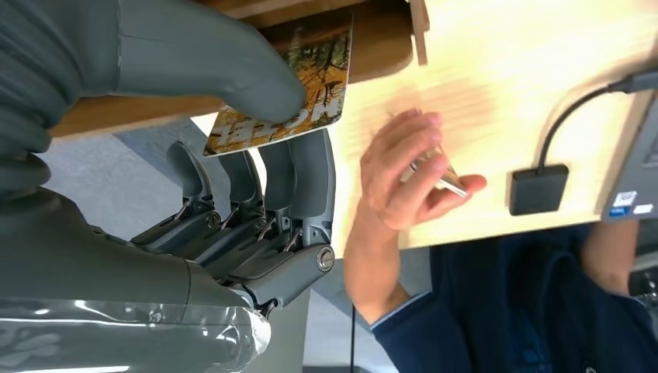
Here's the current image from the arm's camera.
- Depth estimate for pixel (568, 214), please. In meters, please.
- Its depth is about 0.505 m.
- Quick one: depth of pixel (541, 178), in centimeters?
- Close to 43.4 cm.
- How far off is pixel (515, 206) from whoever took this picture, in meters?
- Roughly 0.477 m.
